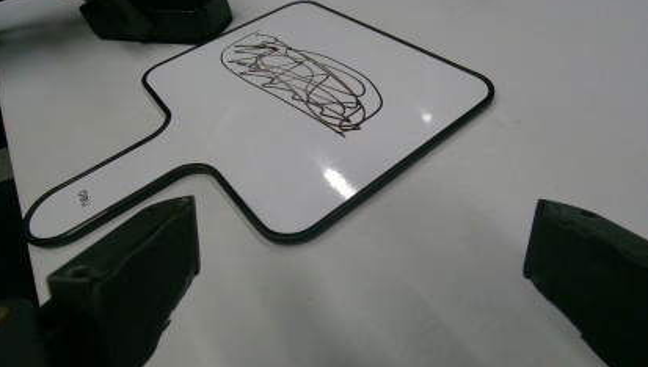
Distance from the board at <308, 118> to the eraser at <163, 13>?
A) 5 centimeters
B) 17 centimeters
C) 9 centimeters
B
From this vantage point, how far off is the eraser at <163, 13>?
A) 6 centimeters
B) 27 centimeters
C) 56 centimeters
D) 13 centimeters
B
Tell me the distance between the camera and the board at <308, 118>.
A) 20 centimeters
B) 9 centimeters
C) 4 centimeters
A
